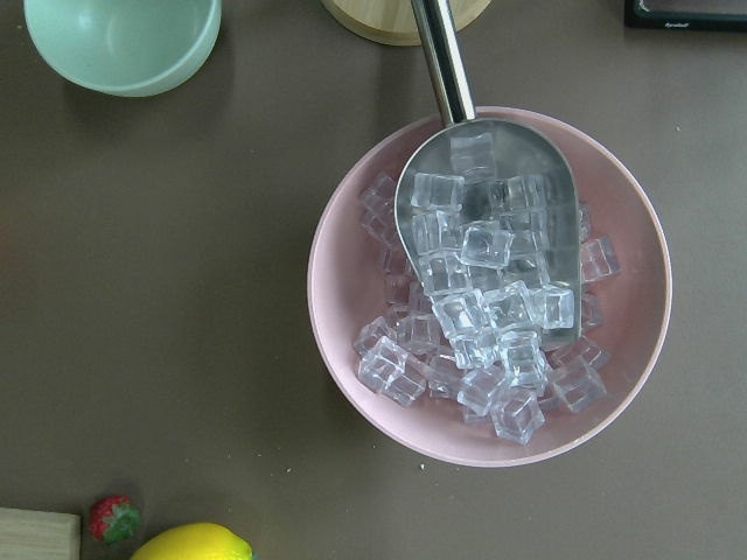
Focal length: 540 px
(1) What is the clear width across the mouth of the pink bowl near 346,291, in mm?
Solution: Around 191 mm.
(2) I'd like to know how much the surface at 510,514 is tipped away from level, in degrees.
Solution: Around 0 degrees.
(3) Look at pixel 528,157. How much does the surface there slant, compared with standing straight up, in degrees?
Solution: Around 38 degrees.
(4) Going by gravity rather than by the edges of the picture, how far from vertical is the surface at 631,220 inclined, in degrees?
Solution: Around 12 degrees.
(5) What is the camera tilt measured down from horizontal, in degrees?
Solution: Around 86 degrees.
